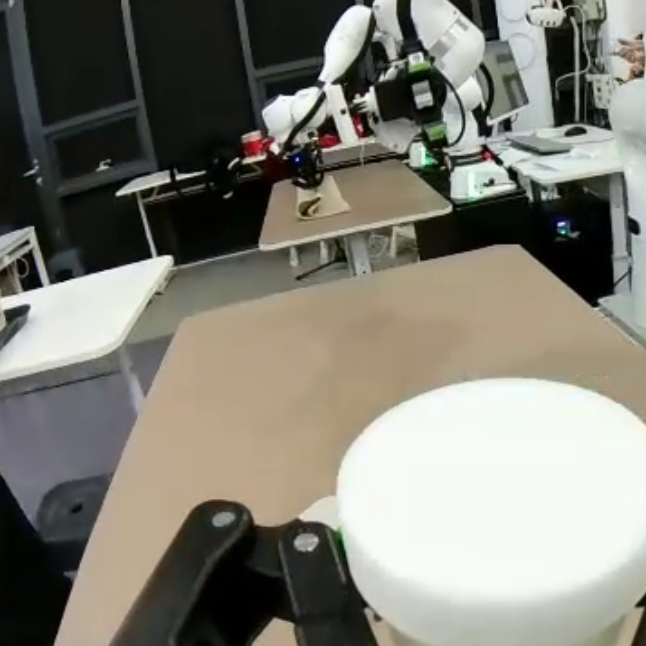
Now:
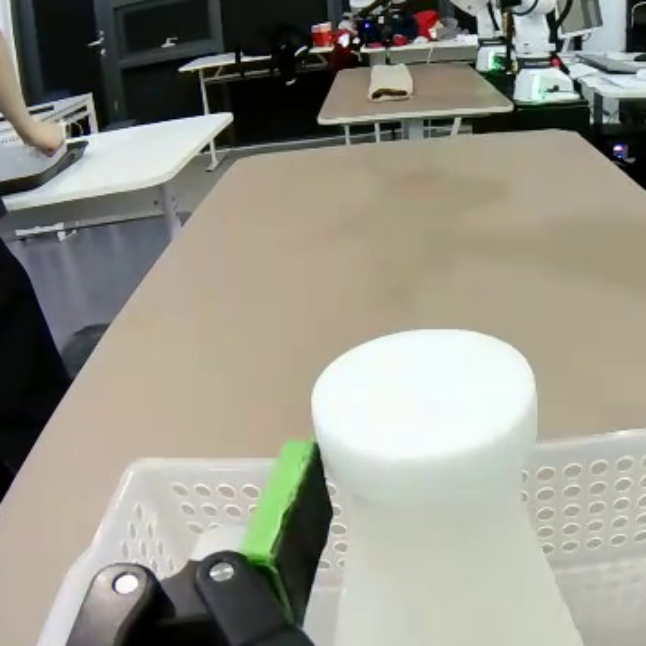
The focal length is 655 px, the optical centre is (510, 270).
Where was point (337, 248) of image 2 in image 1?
[298, 433]
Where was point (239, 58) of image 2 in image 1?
[174, 176]
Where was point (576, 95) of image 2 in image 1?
[512, 185]
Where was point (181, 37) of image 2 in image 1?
[115, 159]
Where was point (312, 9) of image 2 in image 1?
[239, 118]
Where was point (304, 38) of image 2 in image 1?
[236, 150]
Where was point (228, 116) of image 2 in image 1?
[169, 261]
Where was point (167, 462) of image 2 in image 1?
out of view
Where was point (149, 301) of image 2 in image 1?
[120, 514]
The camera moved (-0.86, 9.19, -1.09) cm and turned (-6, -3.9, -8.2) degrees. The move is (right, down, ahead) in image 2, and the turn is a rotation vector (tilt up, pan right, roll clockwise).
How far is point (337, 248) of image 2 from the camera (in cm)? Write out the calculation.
In image 1: (298, 433)
Lens distortion: too large to triangulate
Estimated depth ≈ 66.9 cm
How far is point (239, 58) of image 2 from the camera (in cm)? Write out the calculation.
In image 1: (174, 176)
Lens distortion: too large to triangulate
Estimated depth ≈ 401.2 cm
